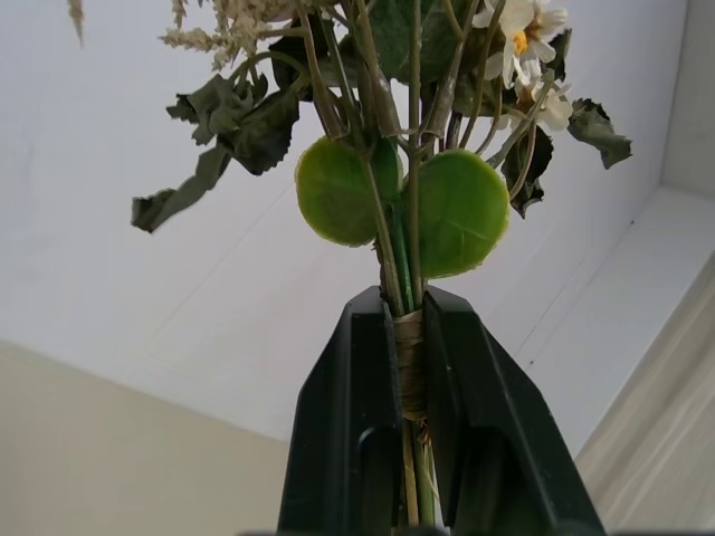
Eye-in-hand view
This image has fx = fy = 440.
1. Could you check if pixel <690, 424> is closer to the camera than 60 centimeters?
no
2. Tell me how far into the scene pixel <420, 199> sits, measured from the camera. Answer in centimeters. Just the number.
9
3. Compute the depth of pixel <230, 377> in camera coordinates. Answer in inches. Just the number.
27
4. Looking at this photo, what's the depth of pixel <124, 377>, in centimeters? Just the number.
57
